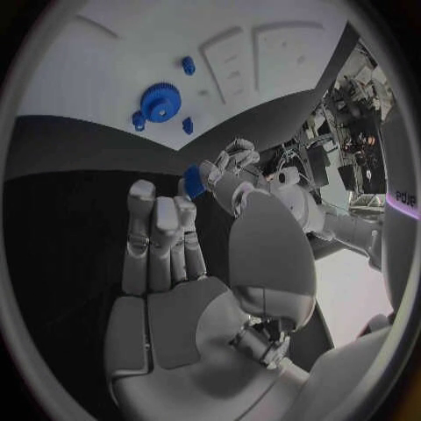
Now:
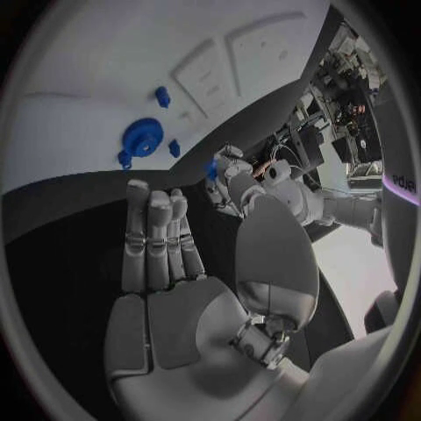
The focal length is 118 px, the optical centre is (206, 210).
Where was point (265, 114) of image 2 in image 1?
[278, 118]
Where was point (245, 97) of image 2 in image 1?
[261, 93]
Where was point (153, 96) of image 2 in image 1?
[179, 63]
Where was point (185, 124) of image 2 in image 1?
[202, 103]
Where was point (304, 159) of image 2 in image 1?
[309, 177]
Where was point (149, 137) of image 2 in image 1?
[167, 101]
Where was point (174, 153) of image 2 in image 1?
[187, 130]
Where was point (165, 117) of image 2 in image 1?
[185, 88]
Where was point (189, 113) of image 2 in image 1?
[209, 92]
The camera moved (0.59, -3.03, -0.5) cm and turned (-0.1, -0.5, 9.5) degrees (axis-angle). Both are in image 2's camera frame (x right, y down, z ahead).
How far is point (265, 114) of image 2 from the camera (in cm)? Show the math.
Match in image 1: (278, 118)
Lens distortion: too large to triangulate
Depth by eye ~ 28.8 cm
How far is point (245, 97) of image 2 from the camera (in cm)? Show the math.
Match in image 1: (261, 93)
Lens distortion: too large to triangulate
Depth by eye ~ 17.9 cm
